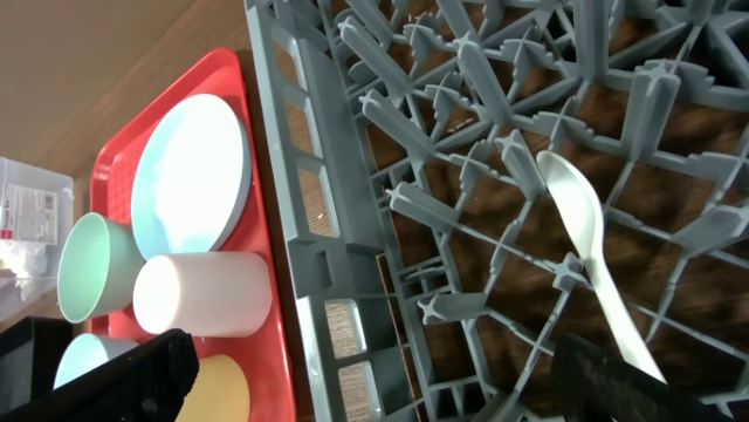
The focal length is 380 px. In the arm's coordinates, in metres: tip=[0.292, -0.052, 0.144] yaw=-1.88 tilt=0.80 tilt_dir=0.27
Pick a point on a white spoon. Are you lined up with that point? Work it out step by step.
White spoon: pixel (570, 189)
Going straight down, the gripper lands at: (493, 320)
Error right in the picture ≈ 0.046 m
Error up in the picture ≈ 0.063 m
Picture right, in the arm's axes = (cos(yaw), sin(yaw)) = (cos(-1.88), sin(-1.88)) = (-0.304, -0.953)
Picture up, in the arm's axes = (-sin(yaw), cos(yaw)) = (0.953, -0.304)
Move = error right · picture right + error up · picture up = 0.046 · (-0.304, -0.953) + 0.063 · (0.953, -0.304) = (0.046, -0.063) m
Target = tip + move = (0.292, -0.052) + (0.046, -0.063) = (0.338, -0.115) m
Distance to move = √(0.046² + (-0.063)²) = 0.078 m
Lined up (within 0.02 m)? 0.078 ≥ 0.02, so no
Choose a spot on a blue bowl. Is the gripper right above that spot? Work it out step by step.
Blue bowl: pixel (193, 175)
Going straight down, the gripper lands at: (493, 320)
Error right in the picture ≈ -0.309 m
Error up in the picture ≈ 0.136 m
Picture right, in the arm's axes = (cos(yaw), sin(yaw)) = (cos(-1.88), sin(-1.88)) = (-0.304, -0.953)
Picture up, in the arm's axes = (-sin(yaw), cos(yaw)) = (0.953, -0.304)
Move = error right · picture right + error up · picture up = -0.309 · (-0.304, -0.953) + 0.136 · (0.953, -0.304) = (0.224, 0.253) m
Target = tip + move = (0.292, -0.052) + (0.224, 0.253) = (0.516, 0.201) m
Distance to move = √(0.224² + 0.253²) = 0.338 m
Lined up (within 0.02 m)? 0.338 ≥ 0.02, so no
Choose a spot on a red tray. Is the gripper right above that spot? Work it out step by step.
Red tray: pixel (259, 352)
Going straight down, the gripper lands at: (493, 320)
Error right in the picture ≈ -0.197 m
Error up in the picture ≈ -0.035 m
Picture right, in the arm's axes = (cos(yaw), sin(yaw)) = (cos(-1.88), sin(-1.88)) = (-0.304, -0.953)
Picture up, in the arm's axes = (-sin(yaw), cos(yaw)) = (0.953, -0.304)
Move = error right · picture right + error up · picture up = -0.197 · (-0.304, -0.953) + (-0.035) · (0.953, -0.304) = (0.027, 0.198) m
Target = tip + move = (0.292, -0.052) + (0.027, 0.198) = (0.319, 0.146) m
Distance to move = √(0.027² + 0.198²) = 0.200 m
Lined up (within 0.02 m)? 0.200 ≥ 0.02, so no
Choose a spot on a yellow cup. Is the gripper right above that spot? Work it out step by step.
Yellow cup: pixel (217, 400)
Going straight down, the gripper lands at: (493, 320)
Error right in the picture ≈ -0.209 m
Error up in the picture ≈ -0.068 m
Picture right, in the arm's axes = (cos(yaw), sin(yaw)) = (cos(-1.88), sin(-1.88)) = (-0.304, -0.953)
Picture up, in the arm's axes = (-sin(yaw), cos(yaw)) = (0.953, -0.304)
Move = error right · picture right + error up · picture up = -0.209 · (-0.304, -0.953) + (-0.068) · (0.953, -0.304) = (-0.001, 0.220) m
Target = tip + move = (0.292, -0.052) + (-0.001, 0.220) = (0.291, 0.168) m
Distance to move = √((-0.001)² + 0.220²) = 0.220 m
Lined up (within 0.02 m)? 0.220 ≥ 0.02, so no
